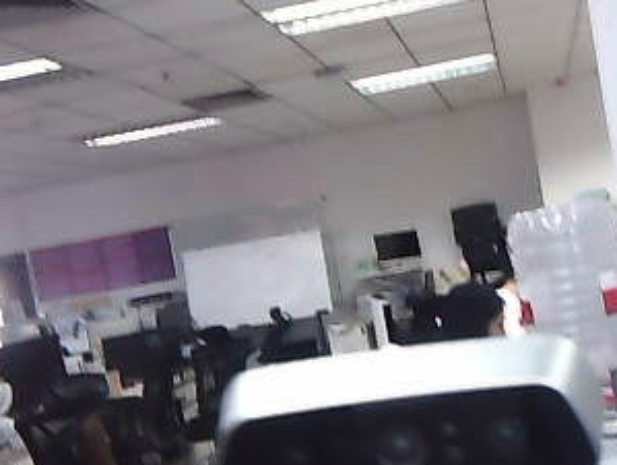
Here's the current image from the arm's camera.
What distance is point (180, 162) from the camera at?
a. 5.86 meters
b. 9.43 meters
a
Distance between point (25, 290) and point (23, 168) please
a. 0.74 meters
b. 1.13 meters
a
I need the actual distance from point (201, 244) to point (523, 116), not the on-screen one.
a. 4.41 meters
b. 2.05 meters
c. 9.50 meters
b
